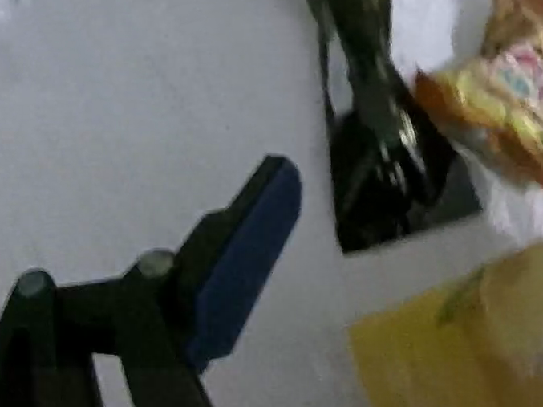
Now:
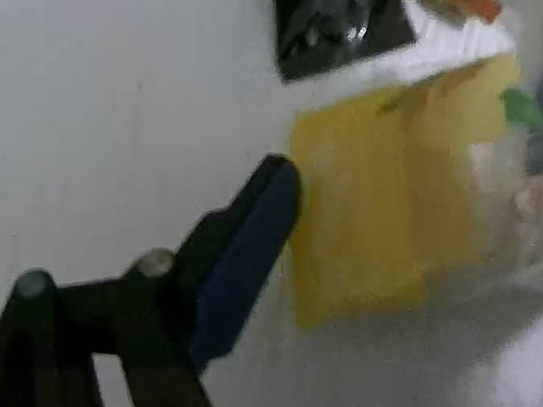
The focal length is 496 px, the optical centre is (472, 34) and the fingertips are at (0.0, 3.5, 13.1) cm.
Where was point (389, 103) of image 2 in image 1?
[450, 304]
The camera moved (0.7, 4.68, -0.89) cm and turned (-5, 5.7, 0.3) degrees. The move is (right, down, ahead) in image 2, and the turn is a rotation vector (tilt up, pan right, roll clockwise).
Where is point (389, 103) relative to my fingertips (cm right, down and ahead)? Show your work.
Same point in image 1: (450, 304)
Lens distortion: too large to triangulate
Depth by eye ~ 13.3 cm
Right of the camera = (x - centre x) * depth / focal length = (389 - 472) * 13.3 / 496 = -2.2 cm
Down from the camera = (y - centre y) * depth / focal length = (103 - 34) * 13.3 / 496 = 1.9 cm
From the fingertips = (right, down, depth) - fingertips = (-2.2, 1.9, 13.3) - (0.0, 3.5, 13.1) = (-2.2, -1.6, 0.2) cm
Between the fingers? maybe
